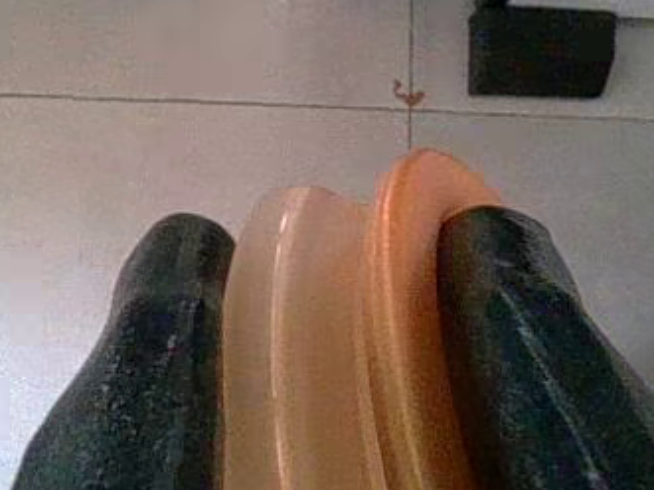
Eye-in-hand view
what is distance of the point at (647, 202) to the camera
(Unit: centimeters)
74.4 centimeters.

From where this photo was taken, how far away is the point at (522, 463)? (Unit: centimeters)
6.5 centimeters.

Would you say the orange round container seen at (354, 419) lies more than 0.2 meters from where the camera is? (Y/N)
N.

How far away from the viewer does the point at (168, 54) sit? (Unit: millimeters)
688 millimeters.

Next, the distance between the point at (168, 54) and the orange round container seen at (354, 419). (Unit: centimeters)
65.1 centimeters.

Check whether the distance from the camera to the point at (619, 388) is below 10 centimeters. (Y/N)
Y.

